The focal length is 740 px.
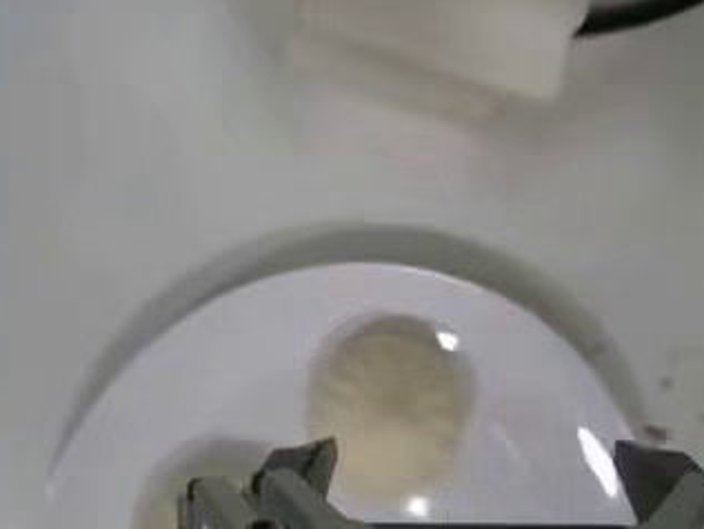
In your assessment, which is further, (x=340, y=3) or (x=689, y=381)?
(x=689, y=381)

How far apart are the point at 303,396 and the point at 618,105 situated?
0.806 ft

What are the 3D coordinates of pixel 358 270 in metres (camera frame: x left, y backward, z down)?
(-0.005, -0.373, 0.003)

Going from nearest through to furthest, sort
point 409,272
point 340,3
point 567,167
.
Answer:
point 340,3 < point 409,272 < point 567,167

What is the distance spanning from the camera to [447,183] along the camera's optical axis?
410mm

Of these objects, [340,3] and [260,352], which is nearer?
[340,3]

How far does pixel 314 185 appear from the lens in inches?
15.96

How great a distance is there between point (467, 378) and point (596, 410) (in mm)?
71

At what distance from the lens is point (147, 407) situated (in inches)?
14.67

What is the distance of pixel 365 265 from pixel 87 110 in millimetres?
167

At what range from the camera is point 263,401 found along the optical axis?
0.39 metres

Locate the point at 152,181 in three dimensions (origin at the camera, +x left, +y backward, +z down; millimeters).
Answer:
(102, -402, -43)

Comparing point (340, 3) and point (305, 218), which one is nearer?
point (340, 3)

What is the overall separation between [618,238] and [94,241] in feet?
0.94

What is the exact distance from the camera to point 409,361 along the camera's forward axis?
38.5 cm

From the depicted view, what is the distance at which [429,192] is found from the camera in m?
0.41

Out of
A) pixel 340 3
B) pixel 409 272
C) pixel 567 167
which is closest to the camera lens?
pixel 340 3

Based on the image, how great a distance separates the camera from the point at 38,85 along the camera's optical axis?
0.40 m

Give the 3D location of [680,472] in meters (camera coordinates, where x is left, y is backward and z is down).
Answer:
(-0.085, -0.179, 0.053)

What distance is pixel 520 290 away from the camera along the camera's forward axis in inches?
16.05

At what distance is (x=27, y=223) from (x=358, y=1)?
251mm

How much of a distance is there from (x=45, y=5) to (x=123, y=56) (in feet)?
0.15

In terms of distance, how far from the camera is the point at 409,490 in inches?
15.26
